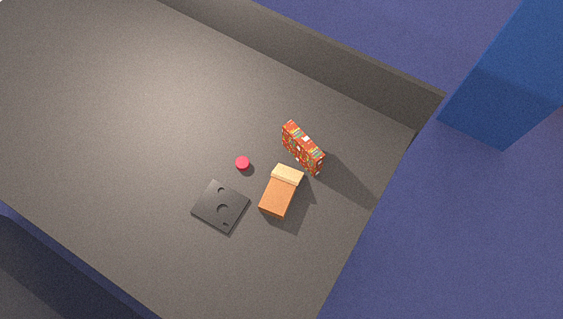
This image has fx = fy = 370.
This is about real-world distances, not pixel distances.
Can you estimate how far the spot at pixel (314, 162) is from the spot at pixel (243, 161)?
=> 9 inches
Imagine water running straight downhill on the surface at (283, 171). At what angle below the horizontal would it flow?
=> 40 deg
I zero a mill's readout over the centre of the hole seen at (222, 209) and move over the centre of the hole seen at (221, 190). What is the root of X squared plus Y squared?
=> 2 inches
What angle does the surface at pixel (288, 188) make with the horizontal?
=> 0 deg
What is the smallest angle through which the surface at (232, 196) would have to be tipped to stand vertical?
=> 90 deg
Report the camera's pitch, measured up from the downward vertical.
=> 24 deg
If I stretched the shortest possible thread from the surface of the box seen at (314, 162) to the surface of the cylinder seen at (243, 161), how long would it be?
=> 5 inches
